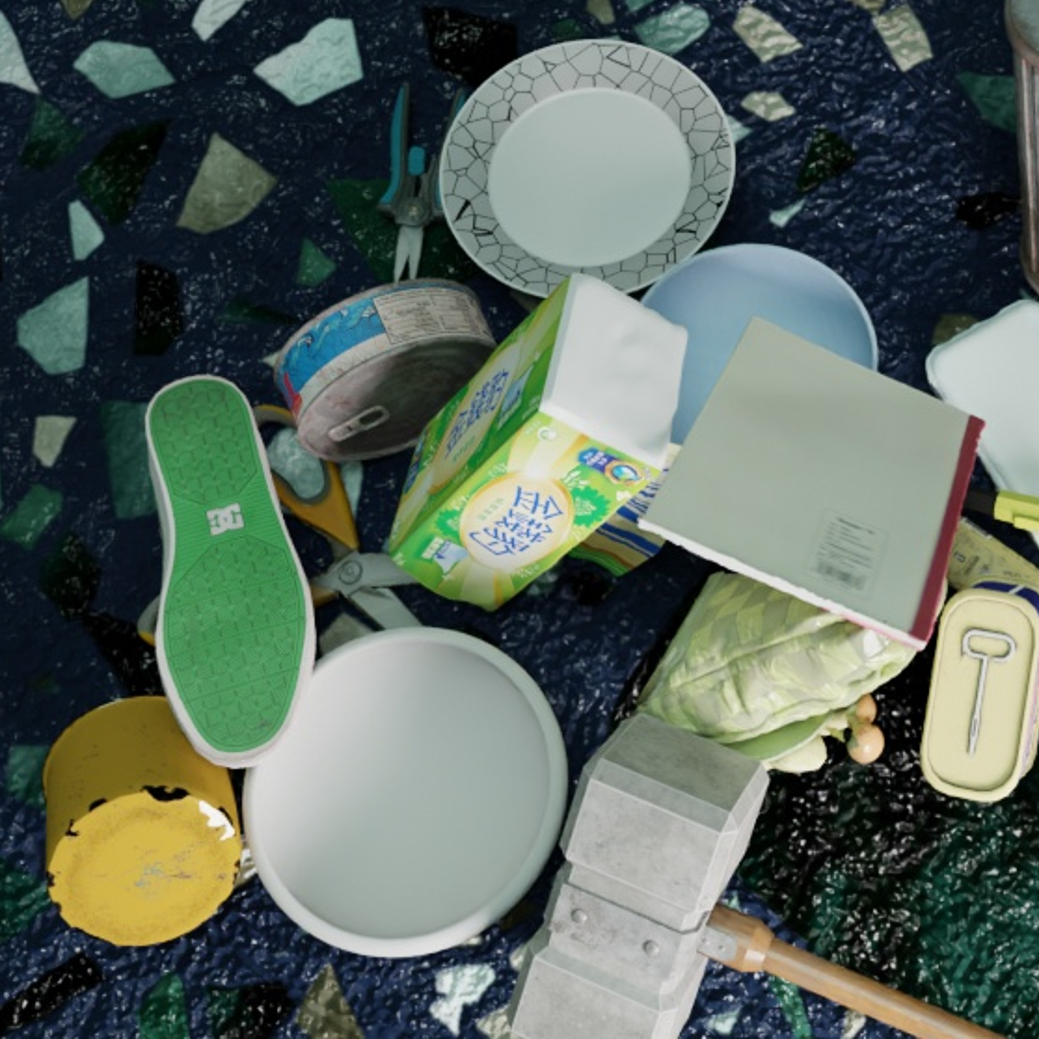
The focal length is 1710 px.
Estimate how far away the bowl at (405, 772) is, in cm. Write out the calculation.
Edges: (405, 629), (405, 958)
True span across the line of sight ≈ 18.4 cm
Apparent span = 958 - 629 = 329 px
Distance from the camera = focal length * true span / apparent span = 1710 * 18.4 / 329 = 95.6 cm
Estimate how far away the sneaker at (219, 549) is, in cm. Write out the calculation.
Edges: (219, 376), (239, 769)
True span across the line of sight ≈ 22.5 cm
Apparent span = sqrt((239 - 219)^2 + (769 - 376)^2) = 394 px
Distance from the camera = focal length * true span / apparent span = 1710 * 22.5 / 394 = 97.7 cm
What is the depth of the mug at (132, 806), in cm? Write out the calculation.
Edges: (143, 697), (143, 946)
True span across the line of sight ≈ 13.5 cm
Apparent span = 946 - 697 = 249 px
Distance from the camera = focal length * true span / apparent span = 1710 * 13.5 / 249 = 92.7 cm
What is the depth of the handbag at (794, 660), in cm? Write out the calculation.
Edges: (671, 639), (867, 722)
True span across the line of sight ≈ 11.5 cm
Apparent span = sqrt((867 - 671)^2 + (722 - 639)^2) = 213 px
Distance from the camera = focal length * true span / apparent span = 1710 * 11.5 / 213 = 92.3 cm
